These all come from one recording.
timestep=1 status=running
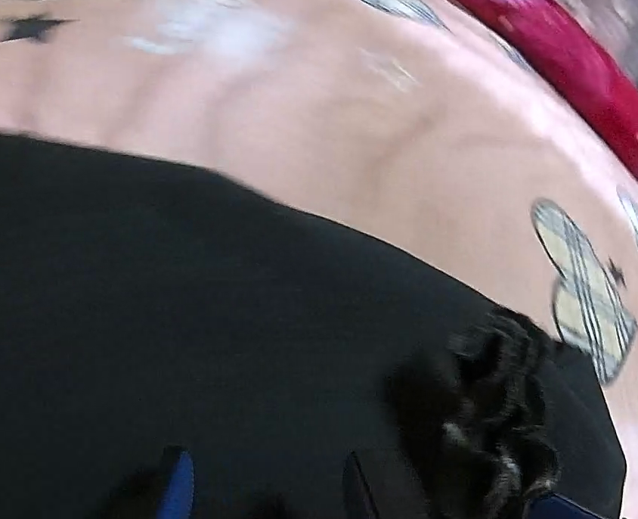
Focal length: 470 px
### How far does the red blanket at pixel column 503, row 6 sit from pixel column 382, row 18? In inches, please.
15.4 inches

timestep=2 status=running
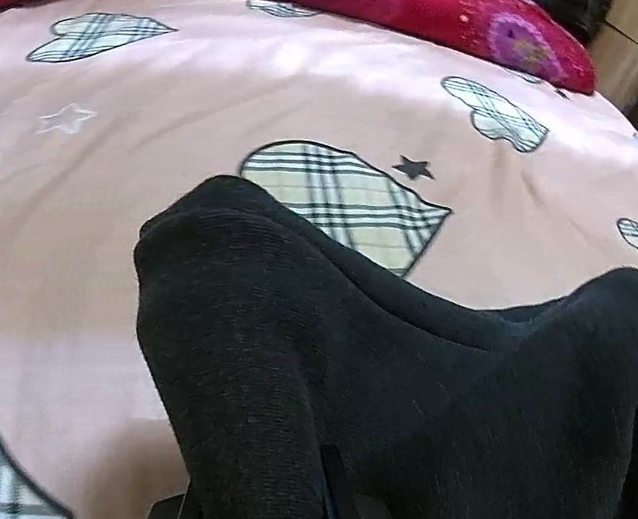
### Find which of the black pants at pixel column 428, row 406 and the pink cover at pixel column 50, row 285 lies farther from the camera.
the pink cover

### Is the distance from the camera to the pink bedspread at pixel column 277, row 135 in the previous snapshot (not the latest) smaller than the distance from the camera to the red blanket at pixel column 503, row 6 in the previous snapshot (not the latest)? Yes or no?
yes

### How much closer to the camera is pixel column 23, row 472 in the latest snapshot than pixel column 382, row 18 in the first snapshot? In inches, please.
12.3 inches

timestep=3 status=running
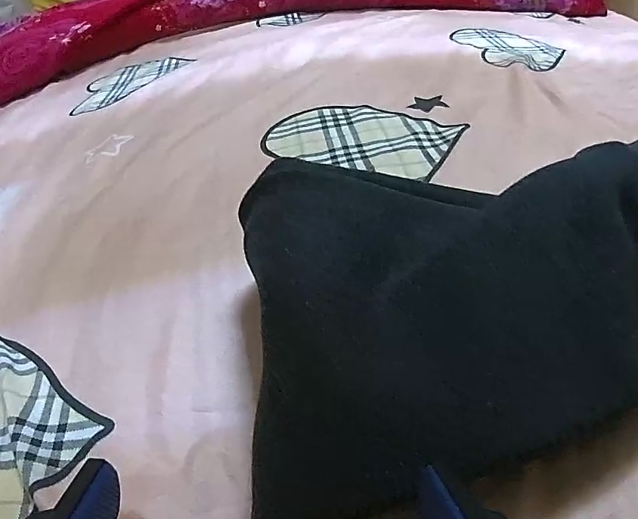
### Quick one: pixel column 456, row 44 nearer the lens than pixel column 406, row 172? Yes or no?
no

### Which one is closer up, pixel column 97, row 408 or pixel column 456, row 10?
pixel column 97, row 408

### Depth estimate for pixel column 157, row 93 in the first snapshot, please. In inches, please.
9.5 inches

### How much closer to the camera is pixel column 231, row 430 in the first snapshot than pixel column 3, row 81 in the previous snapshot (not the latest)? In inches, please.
10.7 inches

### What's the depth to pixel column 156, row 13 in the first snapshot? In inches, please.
11.3 inches

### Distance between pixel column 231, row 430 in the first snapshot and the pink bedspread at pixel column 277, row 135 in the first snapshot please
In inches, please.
7.1 inches

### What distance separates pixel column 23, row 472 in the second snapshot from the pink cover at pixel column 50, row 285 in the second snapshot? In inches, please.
4.9 inches

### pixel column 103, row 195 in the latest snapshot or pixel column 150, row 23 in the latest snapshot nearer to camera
pixel column 103, row 195 in the latest snapshot

